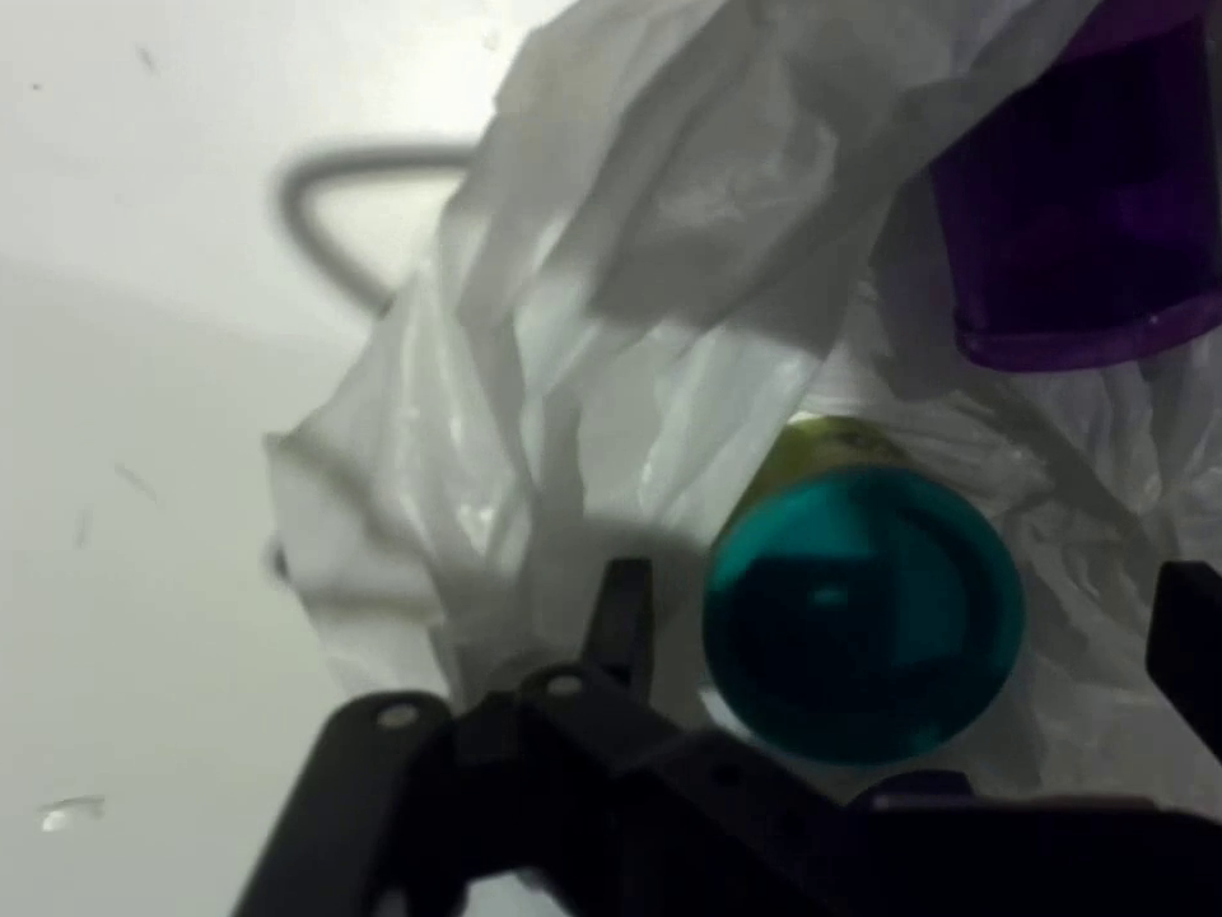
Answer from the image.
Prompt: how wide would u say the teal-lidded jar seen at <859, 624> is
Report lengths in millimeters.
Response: Just about 49mm.

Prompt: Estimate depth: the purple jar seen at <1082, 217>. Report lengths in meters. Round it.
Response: It's roughly 0.14m from the lens.

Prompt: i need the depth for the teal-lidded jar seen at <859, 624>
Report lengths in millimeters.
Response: About 146mm.

